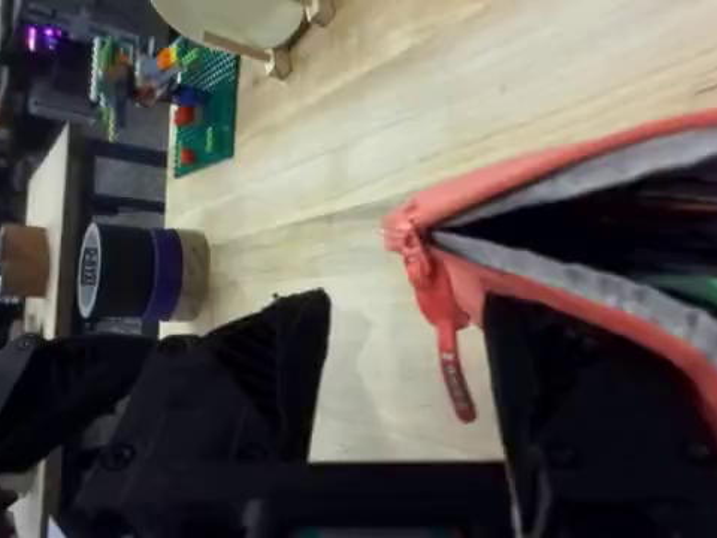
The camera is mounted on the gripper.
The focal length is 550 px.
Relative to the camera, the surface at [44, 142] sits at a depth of 532 cm.
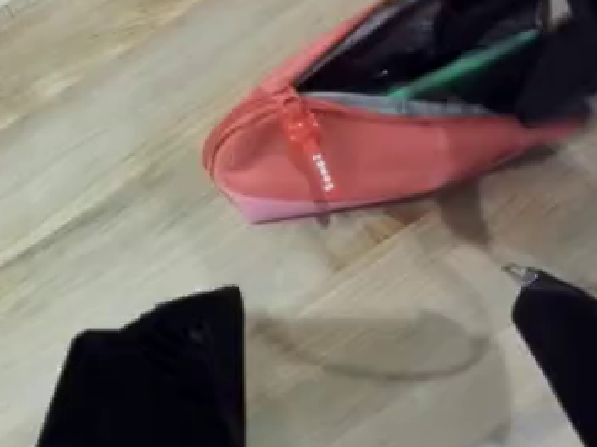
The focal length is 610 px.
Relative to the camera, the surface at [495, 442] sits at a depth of 39 cm.
